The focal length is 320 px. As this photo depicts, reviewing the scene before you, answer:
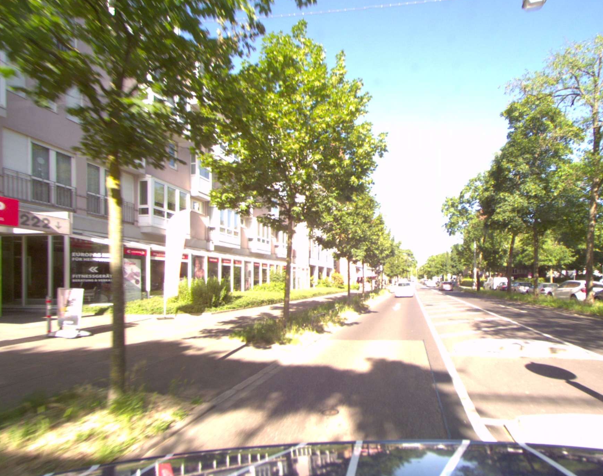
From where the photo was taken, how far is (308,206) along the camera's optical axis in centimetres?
944

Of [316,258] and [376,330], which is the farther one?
[316,258]

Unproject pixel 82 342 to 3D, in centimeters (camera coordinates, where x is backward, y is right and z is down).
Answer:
(-807, -497, 246)

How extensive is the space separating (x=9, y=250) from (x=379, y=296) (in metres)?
21.2

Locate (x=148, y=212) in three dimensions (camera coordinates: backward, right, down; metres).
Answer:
(-17.30, -7.20, -1.09)

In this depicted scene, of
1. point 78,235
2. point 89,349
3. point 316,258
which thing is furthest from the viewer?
point 316,258

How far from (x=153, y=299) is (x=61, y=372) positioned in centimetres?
1054

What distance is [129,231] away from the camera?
16828 millimetres

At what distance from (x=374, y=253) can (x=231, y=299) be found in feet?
36.8

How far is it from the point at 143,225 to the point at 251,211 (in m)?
9.49

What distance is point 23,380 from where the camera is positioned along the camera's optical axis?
5.34 meters

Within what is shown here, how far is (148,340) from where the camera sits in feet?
27.6

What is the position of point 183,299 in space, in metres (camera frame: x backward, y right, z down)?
(-12.97, -4.42, 2.43)

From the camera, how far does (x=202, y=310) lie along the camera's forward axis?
1246 cm

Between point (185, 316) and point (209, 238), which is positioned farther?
point (209, 238)

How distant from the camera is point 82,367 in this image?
6.12 metres

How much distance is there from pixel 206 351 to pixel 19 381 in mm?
2756

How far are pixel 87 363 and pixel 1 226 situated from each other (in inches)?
215

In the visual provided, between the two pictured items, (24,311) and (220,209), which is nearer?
(220,209)

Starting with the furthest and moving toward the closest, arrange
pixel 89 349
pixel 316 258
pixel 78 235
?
pixel 316 258 → pixel 78 235 → pixel 89 349

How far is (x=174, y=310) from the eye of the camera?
11976mm

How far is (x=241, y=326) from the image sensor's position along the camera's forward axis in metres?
10.5

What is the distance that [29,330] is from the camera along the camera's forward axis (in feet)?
32.8
